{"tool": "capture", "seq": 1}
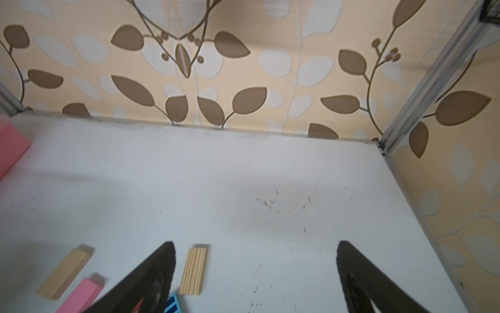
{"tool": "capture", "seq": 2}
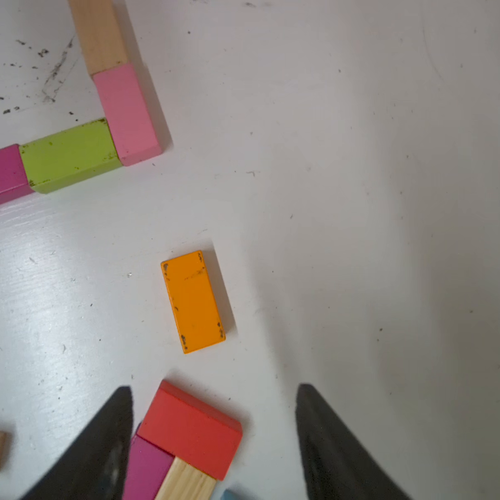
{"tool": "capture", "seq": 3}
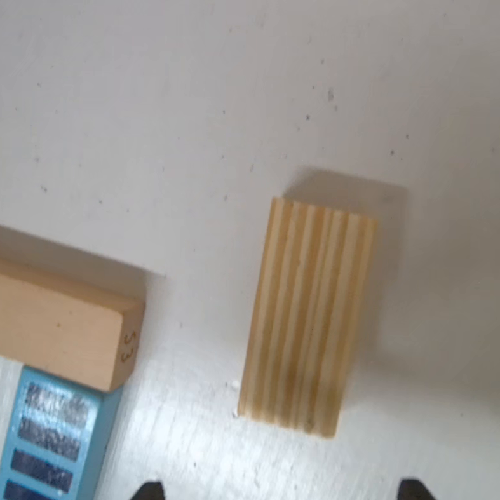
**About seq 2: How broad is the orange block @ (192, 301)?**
Something like 2.9 cm.

